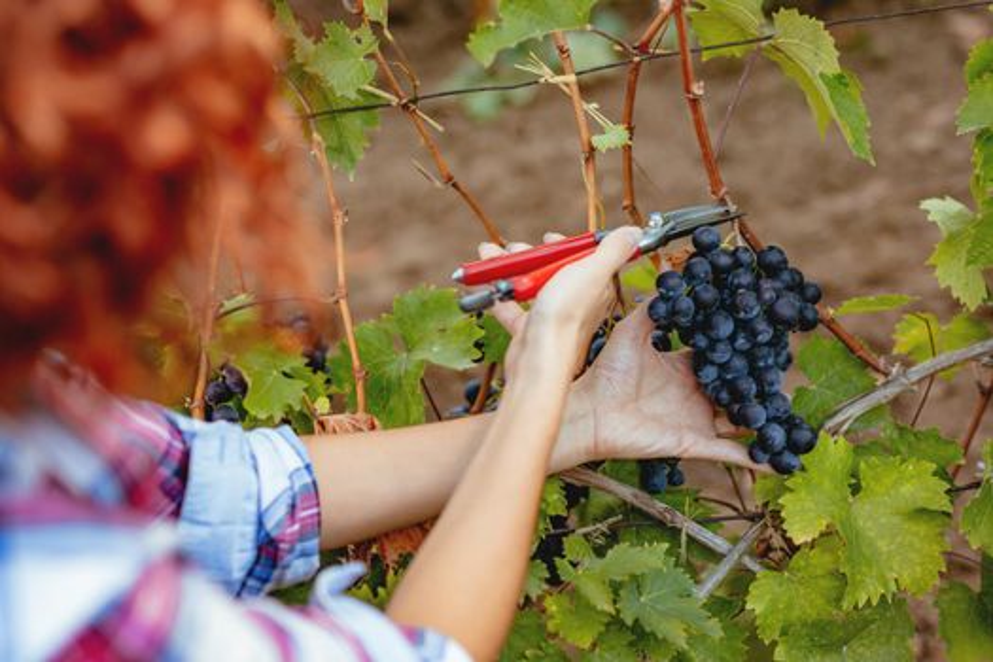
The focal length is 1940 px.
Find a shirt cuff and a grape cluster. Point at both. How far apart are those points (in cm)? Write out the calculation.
Shirt cuff: at (248, 507), depth ≈ 116.4 cm
Grape cluster: at (742, 337), depth ≈ 129.6 cm
Difference in the image plane ≈ 32.9 cm
Depth difference = 129.6 - 116.4 = 13.2 cm
Straight-line distance = sqrt(difference in the image plane^2 + depth difference^2) = sqrt(32.9^2 + 13.2^2) = 35.4 cm
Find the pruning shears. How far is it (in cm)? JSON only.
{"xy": [570, 250], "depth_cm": 126.4}
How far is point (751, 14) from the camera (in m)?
1.323
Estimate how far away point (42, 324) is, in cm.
89.9
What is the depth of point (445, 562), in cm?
107.7
